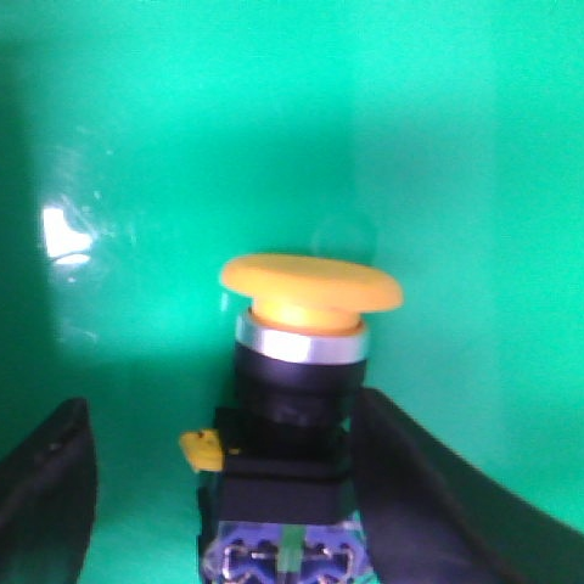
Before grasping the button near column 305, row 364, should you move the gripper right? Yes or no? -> yes
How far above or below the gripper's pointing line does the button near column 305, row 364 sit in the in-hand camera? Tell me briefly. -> Just 0.6 inches up.
